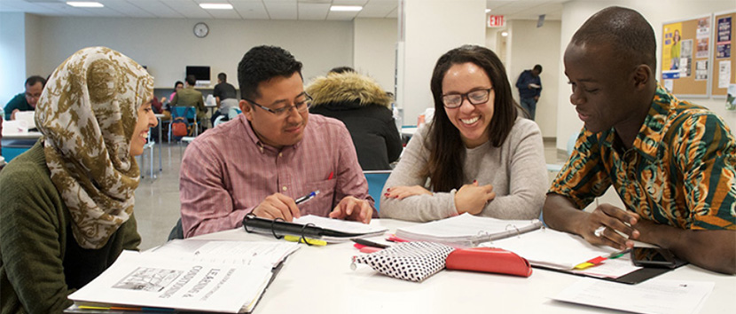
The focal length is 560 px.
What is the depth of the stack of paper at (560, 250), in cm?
133.6
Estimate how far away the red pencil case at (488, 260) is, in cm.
118.9
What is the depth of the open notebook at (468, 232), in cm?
152.8
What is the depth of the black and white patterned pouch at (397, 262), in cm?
119.2
